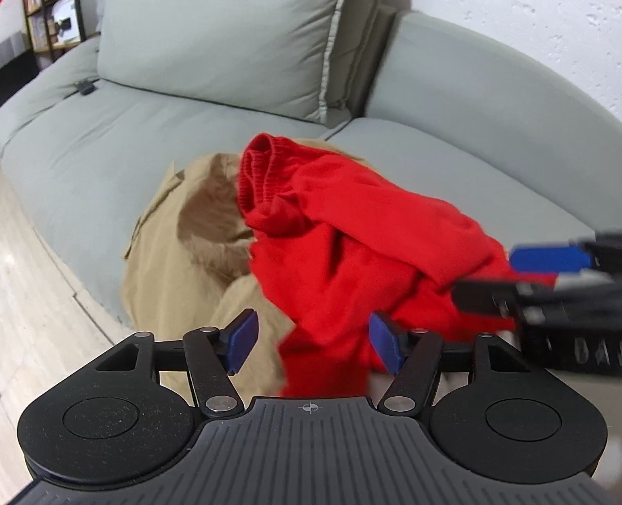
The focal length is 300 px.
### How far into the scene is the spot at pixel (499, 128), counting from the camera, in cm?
51.2 centimeters

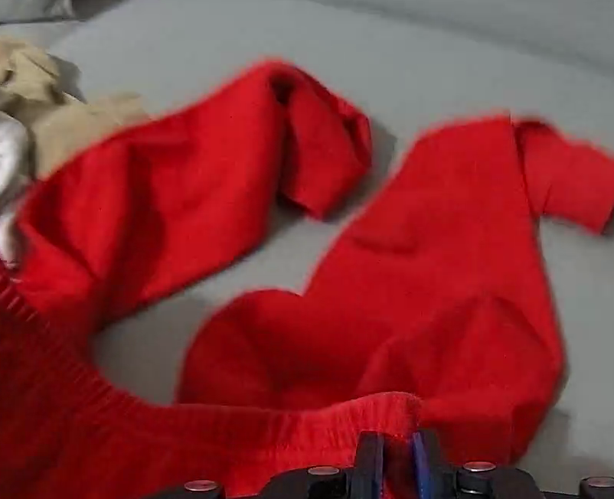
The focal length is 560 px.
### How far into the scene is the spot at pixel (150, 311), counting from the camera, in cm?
34.0 centimeters

